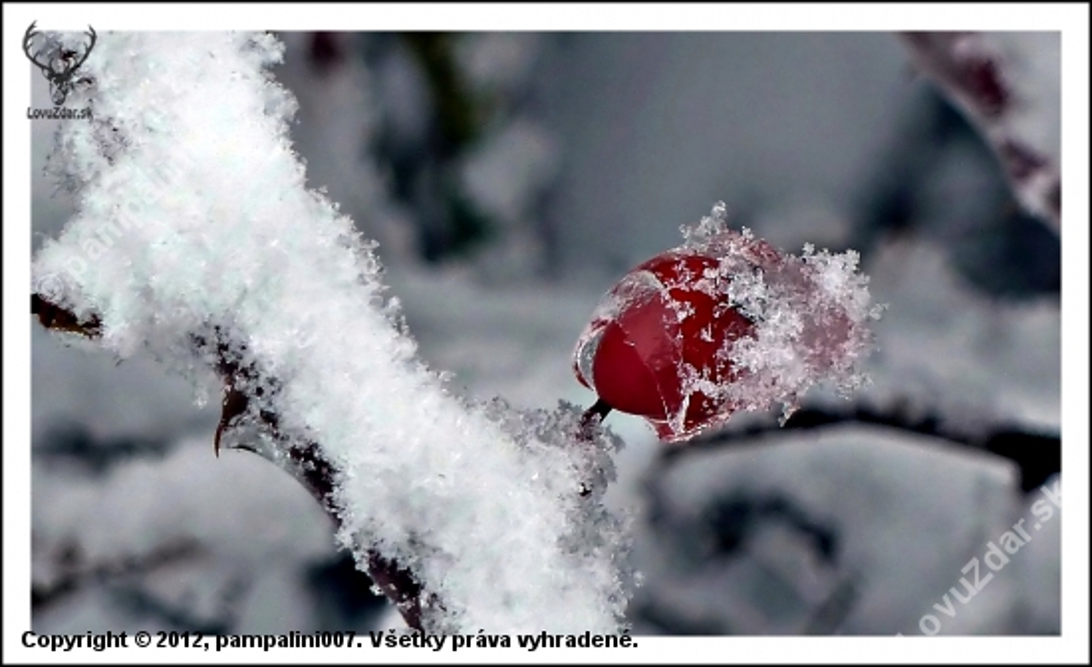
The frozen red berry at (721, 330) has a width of 1 cm.
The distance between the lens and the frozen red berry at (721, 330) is 5 cm.
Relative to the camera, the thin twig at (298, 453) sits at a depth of 5 cm.
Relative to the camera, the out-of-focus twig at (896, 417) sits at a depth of 7 cm.
